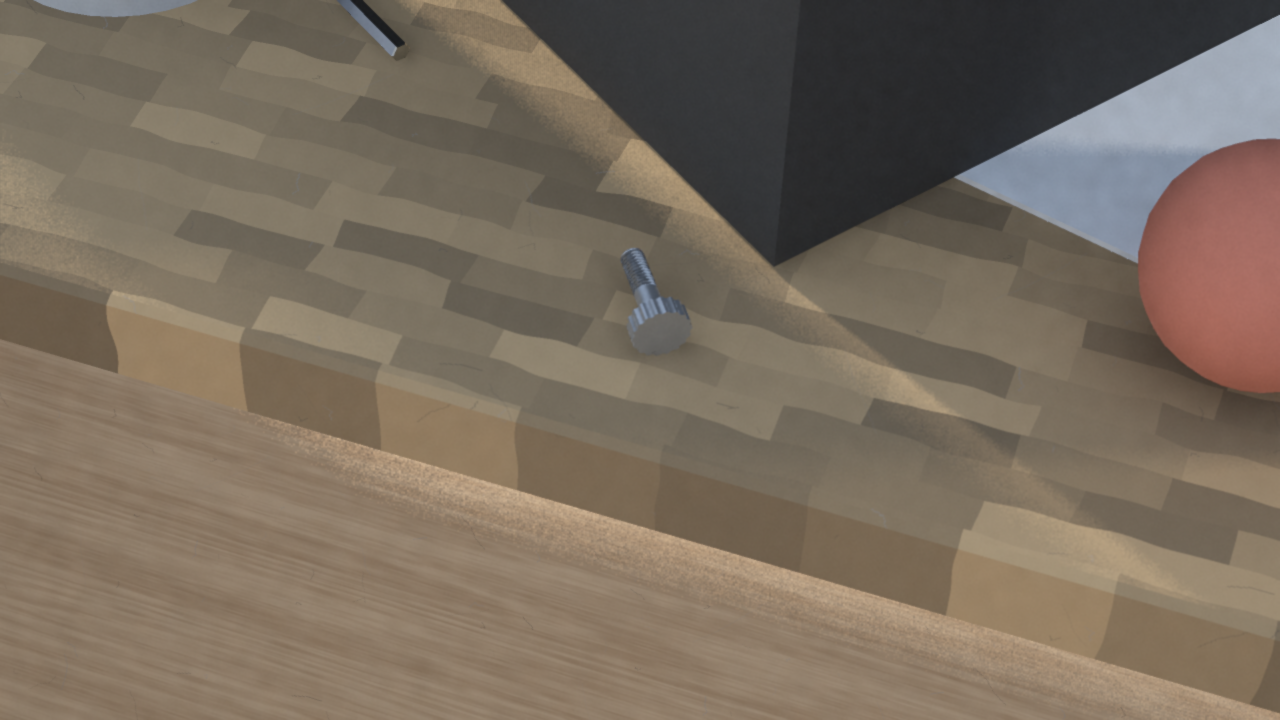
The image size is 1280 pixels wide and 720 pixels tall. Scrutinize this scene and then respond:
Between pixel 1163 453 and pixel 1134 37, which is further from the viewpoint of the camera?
pixel 1134 37

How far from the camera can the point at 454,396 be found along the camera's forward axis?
54.5 centimetres

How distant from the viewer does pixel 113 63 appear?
617mm

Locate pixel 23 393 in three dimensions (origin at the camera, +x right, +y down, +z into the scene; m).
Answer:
(-0.356, 0.019, 1.384)

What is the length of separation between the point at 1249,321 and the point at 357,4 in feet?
0.82

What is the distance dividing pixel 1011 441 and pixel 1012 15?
0.336ft

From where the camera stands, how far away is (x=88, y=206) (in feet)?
1.91

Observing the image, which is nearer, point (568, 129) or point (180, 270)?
point (180, 270)

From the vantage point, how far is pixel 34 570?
4.262ft

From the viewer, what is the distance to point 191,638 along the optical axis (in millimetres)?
1272

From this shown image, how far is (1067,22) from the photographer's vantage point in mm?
580

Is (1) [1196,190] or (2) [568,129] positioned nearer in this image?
(1) [1196,190]

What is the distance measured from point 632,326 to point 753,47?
6.9cm

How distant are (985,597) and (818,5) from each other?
13.5 cm

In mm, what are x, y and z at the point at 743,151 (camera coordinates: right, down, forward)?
(24, -49, 561)

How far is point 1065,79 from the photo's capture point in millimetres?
597

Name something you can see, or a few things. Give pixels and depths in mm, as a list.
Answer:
- bolt (653, 311): 544 mm

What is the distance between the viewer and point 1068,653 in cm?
128.1
